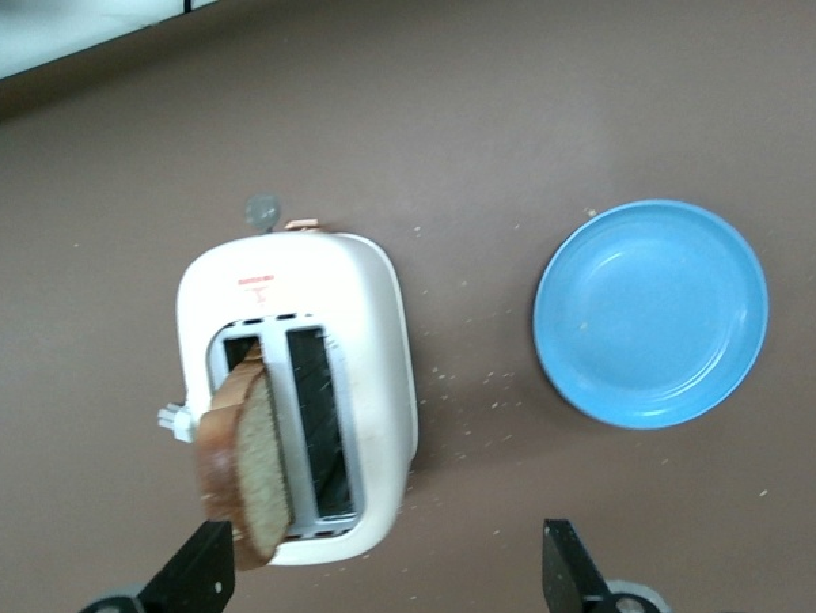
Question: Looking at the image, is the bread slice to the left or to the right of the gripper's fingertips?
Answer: left

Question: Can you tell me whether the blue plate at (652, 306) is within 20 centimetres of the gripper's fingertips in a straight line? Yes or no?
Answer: no

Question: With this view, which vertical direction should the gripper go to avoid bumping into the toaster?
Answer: down

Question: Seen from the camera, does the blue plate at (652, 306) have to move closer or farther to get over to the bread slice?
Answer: closer

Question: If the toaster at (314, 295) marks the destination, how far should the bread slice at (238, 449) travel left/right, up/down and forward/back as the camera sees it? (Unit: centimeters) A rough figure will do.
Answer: 3 centimetres to the right, then 8 centimetres up, then 5 centimetres forward

